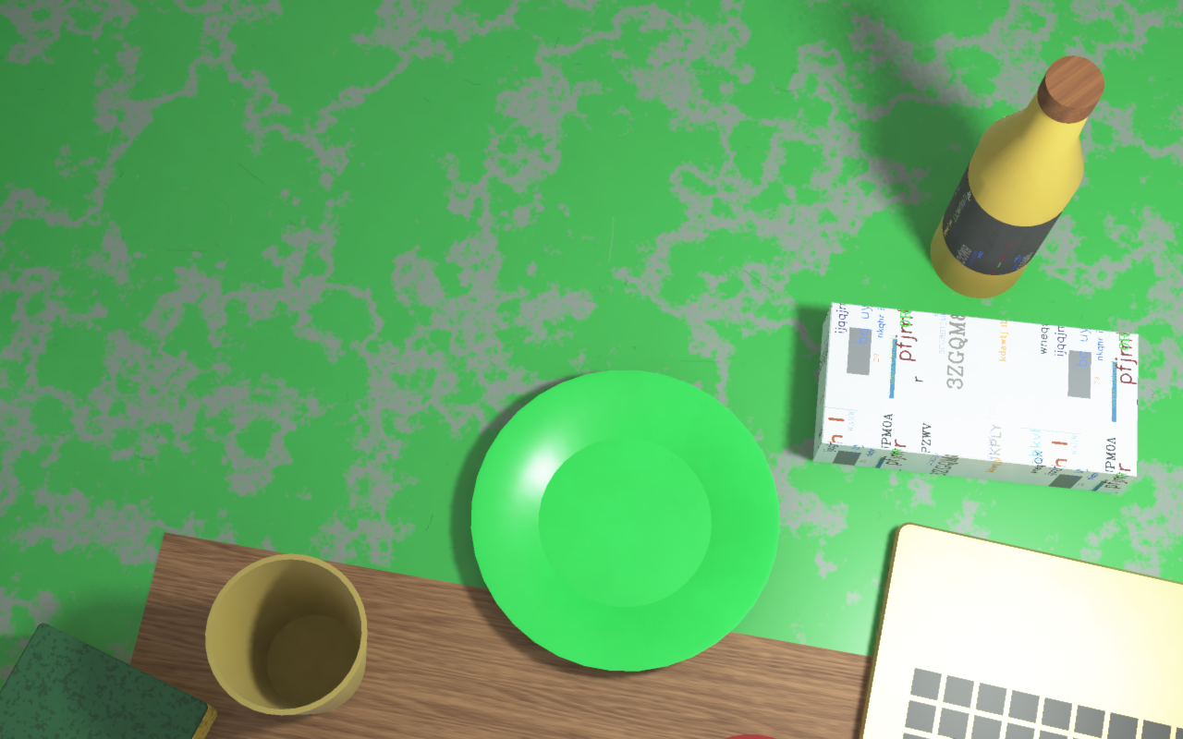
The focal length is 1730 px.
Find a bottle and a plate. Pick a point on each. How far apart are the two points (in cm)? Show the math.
Bottle: at (1017, 184), depth ≈ 94.3 cm
Plate: at (625, 520), depth ≈ 103.5 cm
Gap in the image plane ≈ 28.6 cm
Depth gap = 103.5 - 94.3 = 9.2 cm
Total distance = √(gap in the image plane² + depth gap²) = √(28.6² + 9.2²) = 30.0 cm
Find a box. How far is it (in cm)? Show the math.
Location: (978, 398)
Edges: (818, 381), (1137, 414)
Apparent span = √((1137 - 818)² + (414 - 381)²) = 321 px
True span ≈ 18.8 cm
Distance from the camera = focal length · true span / apparent span = 1730 · 18.8 / 321 = 101.3 cm
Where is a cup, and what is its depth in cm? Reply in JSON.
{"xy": [287, 636], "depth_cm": 101.3}
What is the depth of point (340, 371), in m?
1.069
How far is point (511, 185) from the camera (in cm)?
110.9
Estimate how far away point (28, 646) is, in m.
0.982
